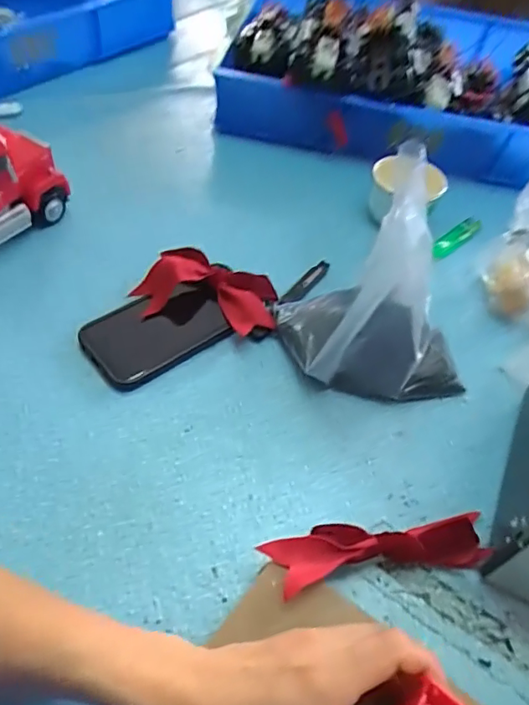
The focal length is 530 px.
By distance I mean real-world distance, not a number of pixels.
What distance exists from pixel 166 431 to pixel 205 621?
5.48 inches

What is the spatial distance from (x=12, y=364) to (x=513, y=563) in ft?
1.365

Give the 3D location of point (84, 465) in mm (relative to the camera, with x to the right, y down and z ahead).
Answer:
(-134, 84, 393)

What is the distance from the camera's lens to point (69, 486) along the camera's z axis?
1.251 ft

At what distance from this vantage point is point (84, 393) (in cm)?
43.1

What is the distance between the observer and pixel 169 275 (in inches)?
18.99

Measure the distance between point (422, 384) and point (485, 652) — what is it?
20.3cm

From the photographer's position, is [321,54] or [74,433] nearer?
[74,433]

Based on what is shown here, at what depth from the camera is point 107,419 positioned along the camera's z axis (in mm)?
416

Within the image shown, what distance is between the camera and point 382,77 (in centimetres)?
62.0

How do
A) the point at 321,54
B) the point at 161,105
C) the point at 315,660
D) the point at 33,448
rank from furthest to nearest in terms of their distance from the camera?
1. the point at 161,105
2. the point at 321,54
3. the point at 33,448
4. the point at 315,660

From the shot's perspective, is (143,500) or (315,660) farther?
(143,500)

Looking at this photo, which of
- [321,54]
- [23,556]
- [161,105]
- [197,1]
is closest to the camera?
[23,556]

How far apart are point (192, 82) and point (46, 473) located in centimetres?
58.8

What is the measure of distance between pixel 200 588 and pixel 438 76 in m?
0.642

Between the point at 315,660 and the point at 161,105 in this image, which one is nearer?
the point at 315,660

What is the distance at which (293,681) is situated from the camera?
0.247 metres

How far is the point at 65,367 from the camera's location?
1.465ft

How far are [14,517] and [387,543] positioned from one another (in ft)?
0.841

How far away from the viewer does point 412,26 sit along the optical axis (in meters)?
0.659

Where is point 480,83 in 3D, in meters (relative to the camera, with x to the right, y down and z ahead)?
(0.293, -0.364, 0.713)

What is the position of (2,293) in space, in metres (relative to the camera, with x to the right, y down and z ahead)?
(-0.245, -0.055, 0.494)

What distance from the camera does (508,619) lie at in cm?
35.2
